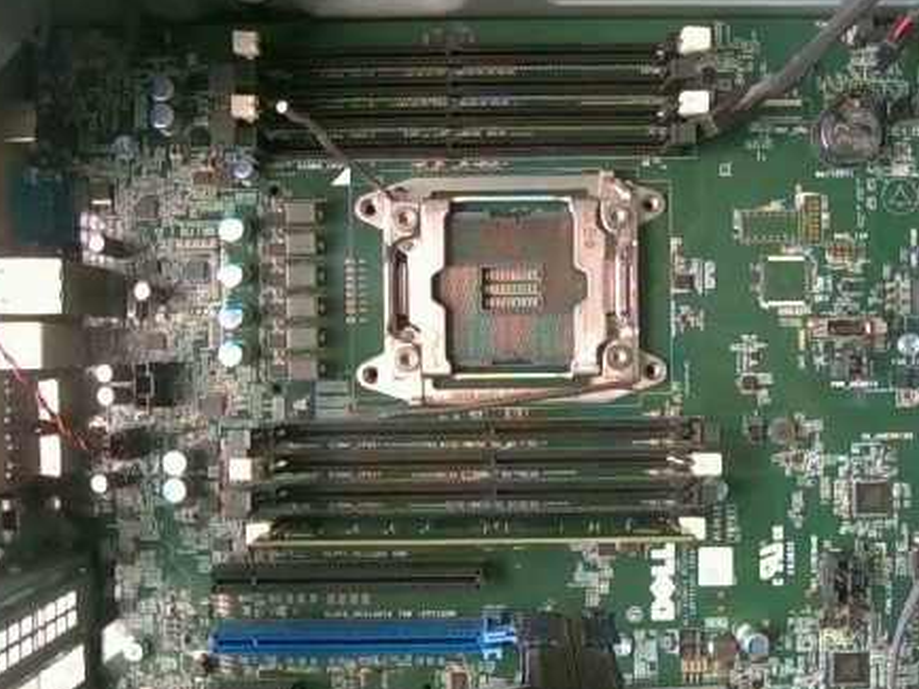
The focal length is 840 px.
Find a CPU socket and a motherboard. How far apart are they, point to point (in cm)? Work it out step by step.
CPU socket: pixel (510, 283), depth ≈ 28.1 cm
Motherboard: pixel (467, 346), depth ≈ 28.1 cm
Gap in the image plane ≈ 2.6 cm
Depth gap = 28.1 - 28.1 = 0.0 cm
Straight-line distance = √(gap in the image plane² + depth gap²) = √(2.6² + 0.0²) = 2.6 cm
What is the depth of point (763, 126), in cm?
28.4
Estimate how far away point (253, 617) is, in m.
0.285
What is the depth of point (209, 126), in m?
0.283
